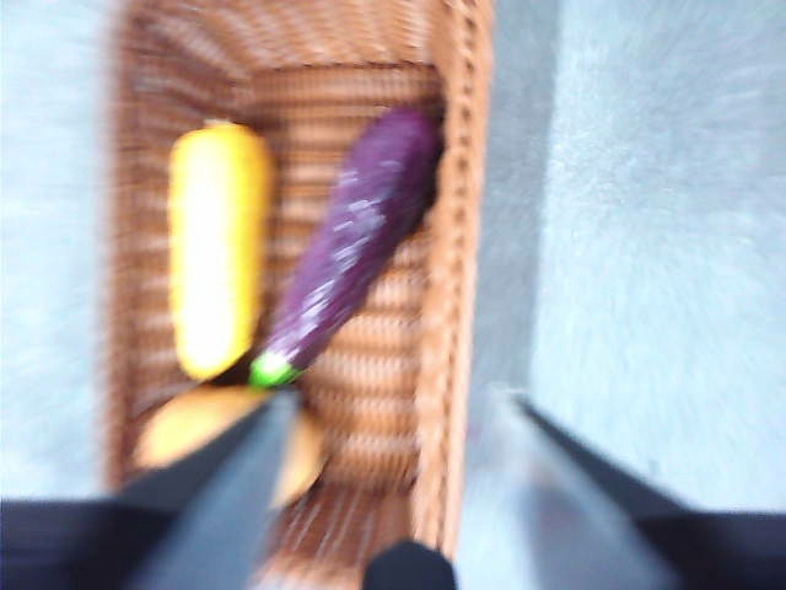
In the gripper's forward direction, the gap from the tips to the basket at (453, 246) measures 0.113 meters.
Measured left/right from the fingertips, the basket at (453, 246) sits 0.022 meters to the right.
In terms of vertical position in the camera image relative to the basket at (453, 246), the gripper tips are further down.
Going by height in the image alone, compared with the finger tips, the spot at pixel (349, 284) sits higher.
